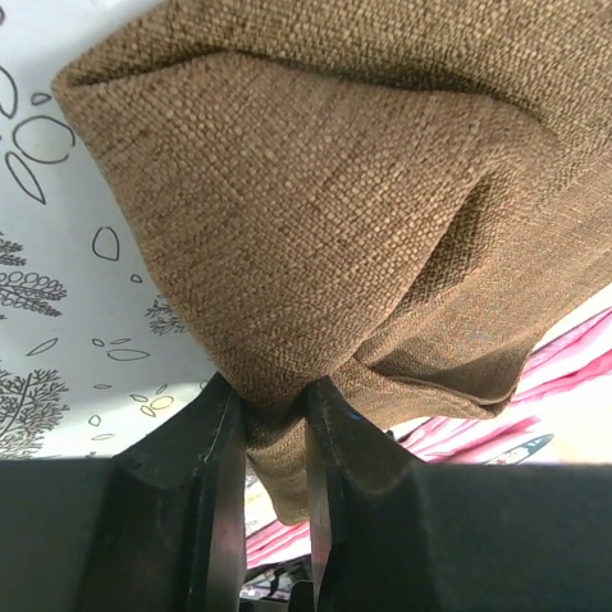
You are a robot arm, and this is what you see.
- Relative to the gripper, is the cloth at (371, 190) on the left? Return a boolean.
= False
